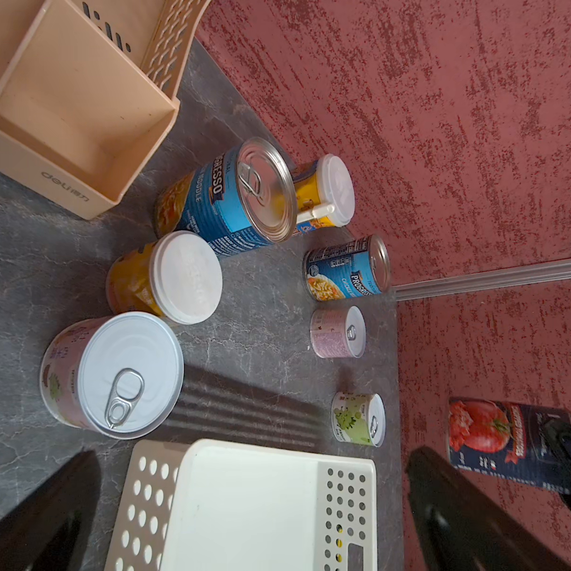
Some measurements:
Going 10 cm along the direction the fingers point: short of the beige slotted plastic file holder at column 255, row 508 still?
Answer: yes
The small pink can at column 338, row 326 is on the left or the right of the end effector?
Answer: right
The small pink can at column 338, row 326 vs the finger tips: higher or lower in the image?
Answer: higher
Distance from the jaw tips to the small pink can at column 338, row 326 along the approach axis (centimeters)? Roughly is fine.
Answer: about 35 cm
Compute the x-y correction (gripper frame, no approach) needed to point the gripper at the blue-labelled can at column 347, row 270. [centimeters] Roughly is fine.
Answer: 14 cm right, 11 cm down
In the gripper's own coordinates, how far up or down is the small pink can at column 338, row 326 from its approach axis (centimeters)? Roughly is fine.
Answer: 19 cm down
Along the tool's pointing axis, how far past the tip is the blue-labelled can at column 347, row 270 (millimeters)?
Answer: about 372 mm
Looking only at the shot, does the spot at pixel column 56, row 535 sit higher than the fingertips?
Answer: no
